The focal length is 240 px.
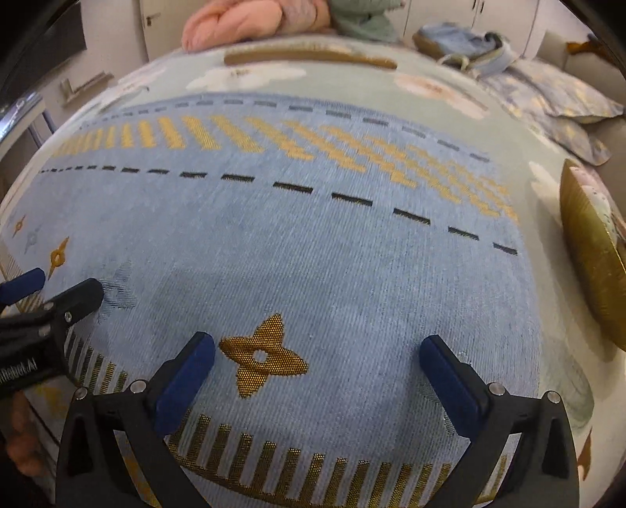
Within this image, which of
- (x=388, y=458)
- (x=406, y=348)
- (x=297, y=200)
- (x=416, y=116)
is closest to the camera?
(x=388, y=458)

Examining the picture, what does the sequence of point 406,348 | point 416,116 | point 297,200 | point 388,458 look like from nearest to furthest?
point 388,458
point 406,348
point 297,200
point 416,116

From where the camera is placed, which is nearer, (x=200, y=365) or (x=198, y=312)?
(x=200, y=365)

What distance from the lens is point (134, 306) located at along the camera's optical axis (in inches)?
3.80

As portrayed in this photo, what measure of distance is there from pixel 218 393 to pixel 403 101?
0.316 meters

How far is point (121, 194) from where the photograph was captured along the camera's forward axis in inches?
5.14

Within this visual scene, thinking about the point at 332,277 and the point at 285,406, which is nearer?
the point at 285,406

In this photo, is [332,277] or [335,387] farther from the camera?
[332,277]

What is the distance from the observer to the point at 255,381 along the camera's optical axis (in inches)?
3.47

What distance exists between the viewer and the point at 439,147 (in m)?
0.177

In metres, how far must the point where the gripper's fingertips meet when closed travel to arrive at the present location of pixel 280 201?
0.077

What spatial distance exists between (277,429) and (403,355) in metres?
0.061

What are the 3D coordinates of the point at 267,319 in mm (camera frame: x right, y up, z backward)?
(-21, -22, -101)

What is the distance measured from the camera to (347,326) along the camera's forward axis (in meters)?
0.102

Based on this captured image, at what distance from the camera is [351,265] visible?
4.55 inches

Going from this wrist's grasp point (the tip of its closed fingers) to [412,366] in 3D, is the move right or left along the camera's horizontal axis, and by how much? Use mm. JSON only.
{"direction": "right", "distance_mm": 41}

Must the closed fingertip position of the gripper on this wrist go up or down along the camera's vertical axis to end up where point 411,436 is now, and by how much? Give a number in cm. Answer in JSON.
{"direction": "down", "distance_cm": 3.4}

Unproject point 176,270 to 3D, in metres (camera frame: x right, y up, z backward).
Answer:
(-0.070, -0.001, -0.108)

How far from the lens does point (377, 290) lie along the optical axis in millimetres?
110

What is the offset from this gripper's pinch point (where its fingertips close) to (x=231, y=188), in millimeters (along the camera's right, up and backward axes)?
(-53, 86, -6)

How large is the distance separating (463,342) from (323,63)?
1.411 feet

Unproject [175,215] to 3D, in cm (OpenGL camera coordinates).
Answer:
(-8.2, 3.1, -12.3)

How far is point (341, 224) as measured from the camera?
0.127m

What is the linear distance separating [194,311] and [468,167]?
226 millimetres

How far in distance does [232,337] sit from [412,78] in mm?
465

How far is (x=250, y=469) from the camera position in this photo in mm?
67

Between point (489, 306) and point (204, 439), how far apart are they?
0.504ft
